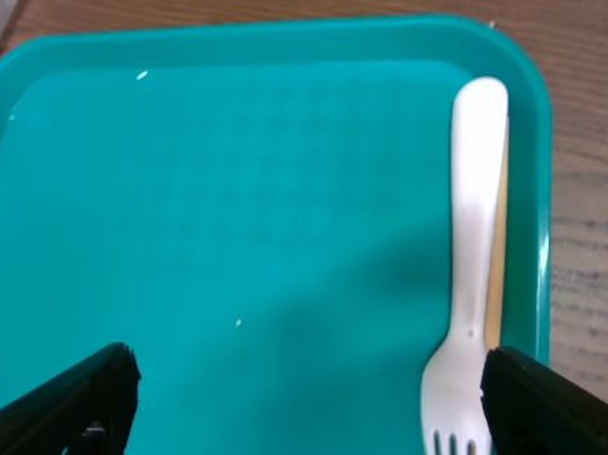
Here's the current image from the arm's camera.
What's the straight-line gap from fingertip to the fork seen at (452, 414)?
8.4 centimetres, roughly.
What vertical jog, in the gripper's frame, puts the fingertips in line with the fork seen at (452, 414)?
Move the gripper 5.7 centimetres down.
